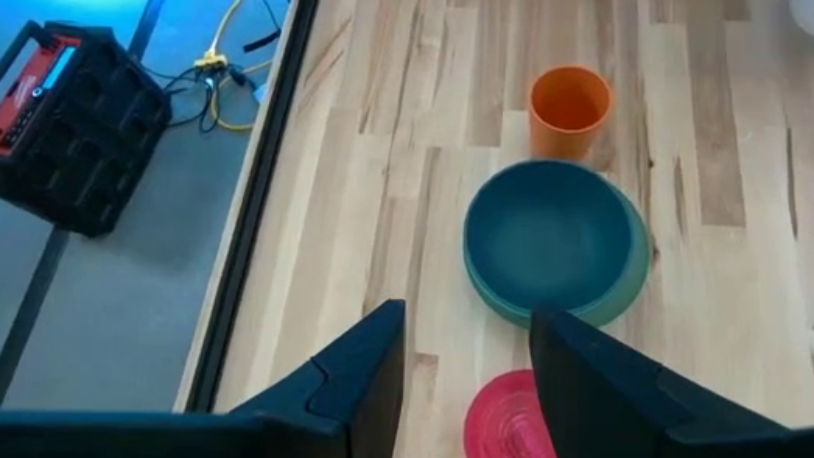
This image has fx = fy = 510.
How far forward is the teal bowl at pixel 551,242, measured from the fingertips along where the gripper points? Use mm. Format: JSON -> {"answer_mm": 378}
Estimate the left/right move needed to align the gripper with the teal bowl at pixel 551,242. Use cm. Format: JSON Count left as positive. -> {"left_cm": -12.0}
